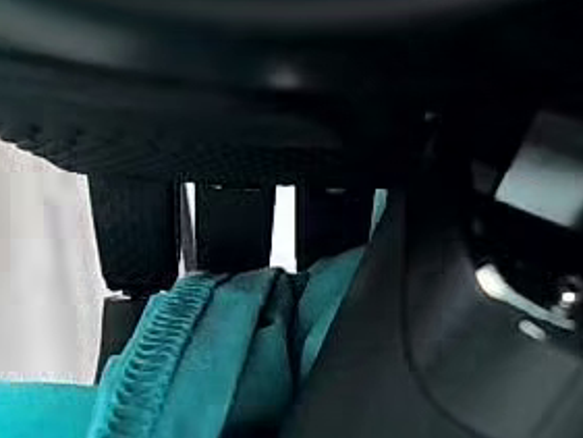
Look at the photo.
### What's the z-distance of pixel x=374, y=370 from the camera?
2.6 in

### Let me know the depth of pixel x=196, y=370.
3.3 in

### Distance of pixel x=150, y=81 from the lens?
2.5 in

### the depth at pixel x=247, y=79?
2.5 in

